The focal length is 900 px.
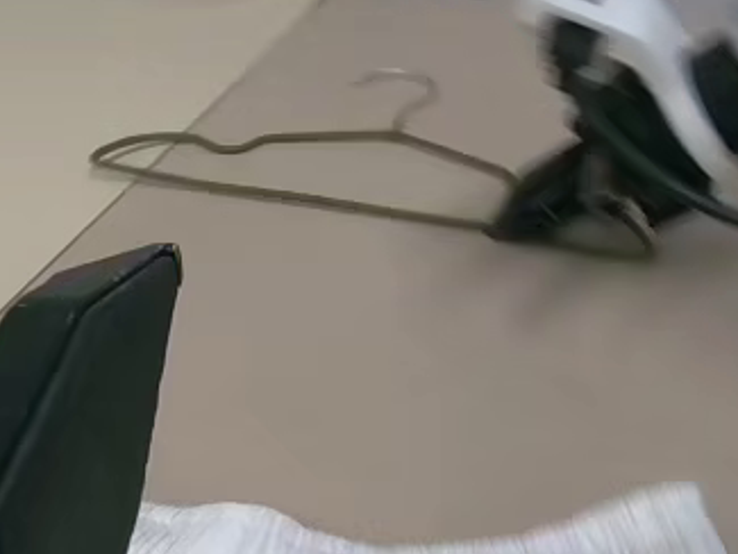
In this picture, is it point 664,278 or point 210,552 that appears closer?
point 210,552

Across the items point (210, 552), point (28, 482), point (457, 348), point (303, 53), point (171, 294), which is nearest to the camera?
point (28, 482)

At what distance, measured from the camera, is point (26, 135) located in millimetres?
481

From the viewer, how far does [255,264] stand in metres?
0.386

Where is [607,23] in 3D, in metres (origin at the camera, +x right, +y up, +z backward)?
(0.090, 0.096, -0.328)

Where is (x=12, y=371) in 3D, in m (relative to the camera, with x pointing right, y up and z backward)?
(-0.028, -0.007, -0.071)

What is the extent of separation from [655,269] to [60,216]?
10.71 inches

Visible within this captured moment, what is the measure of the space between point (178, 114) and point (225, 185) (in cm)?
8.9

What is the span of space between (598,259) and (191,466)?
8.10 inches

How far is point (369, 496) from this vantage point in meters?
0.279

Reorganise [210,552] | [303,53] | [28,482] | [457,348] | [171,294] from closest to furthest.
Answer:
[28,482]
[171,294]
[210,552]
[457,348]
[303,53]

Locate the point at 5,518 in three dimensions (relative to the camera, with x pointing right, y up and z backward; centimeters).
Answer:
(-2.5, -1.7, -6.3)

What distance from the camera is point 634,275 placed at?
1.275 feet

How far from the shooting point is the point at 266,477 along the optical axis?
283 millimetres

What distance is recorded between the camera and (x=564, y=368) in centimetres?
33.5

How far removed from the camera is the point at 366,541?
26.4 centimetres

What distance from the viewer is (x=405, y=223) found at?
0.417m

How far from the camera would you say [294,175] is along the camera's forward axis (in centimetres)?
45.4

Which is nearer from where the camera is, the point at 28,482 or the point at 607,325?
the point at 28,482

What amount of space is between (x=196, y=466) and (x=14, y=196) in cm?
20.7

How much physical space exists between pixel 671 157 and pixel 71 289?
321 millimetres

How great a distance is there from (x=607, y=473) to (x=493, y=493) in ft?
0.131

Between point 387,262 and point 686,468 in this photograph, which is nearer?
point 686,468
